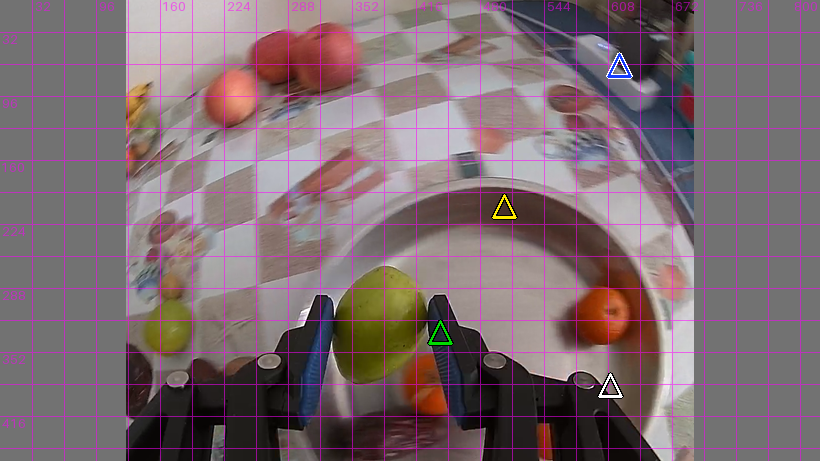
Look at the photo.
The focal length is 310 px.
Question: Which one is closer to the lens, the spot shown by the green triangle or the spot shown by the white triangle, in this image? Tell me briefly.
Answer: The spot shown by the green triangle is in front.

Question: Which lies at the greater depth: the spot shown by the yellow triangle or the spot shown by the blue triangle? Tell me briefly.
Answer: The farther one is the spot shown by the blue triangle.

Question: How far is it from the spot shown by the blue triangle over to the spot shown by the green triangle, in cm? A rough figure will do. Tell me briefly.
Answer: Looks like 34 centimetres.

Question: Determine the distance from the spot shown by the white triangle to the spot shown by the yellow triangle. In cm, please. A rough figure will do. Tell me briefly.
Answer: I'd say 14 centimetres.

